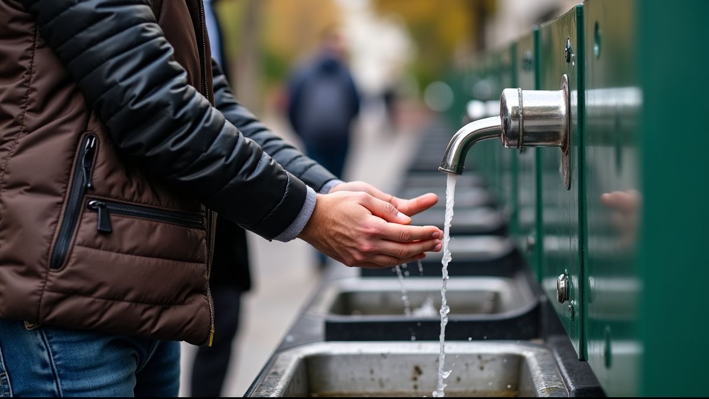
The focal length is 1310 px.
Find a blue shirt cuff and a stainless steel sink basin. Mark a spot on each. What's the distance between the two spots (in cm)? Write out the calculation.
Blue shirt cuff: at (300, 218), depth ≈ 158.9 cm
Stainless steel sink basin: at (411, 370), depth ≈ 190.8 cm
Gap across the image ≈ 27.0 cm
Depth gap = 190.8 − 158.9 = 31.9 cm
Distance = √(gap across the image² + depth gap²) = √(27.0² + 31.9²) = 41.8 cm
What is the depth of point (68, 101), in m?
1.481
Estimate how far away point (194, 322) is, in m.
1.550
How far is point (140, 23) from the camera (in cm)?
146.4
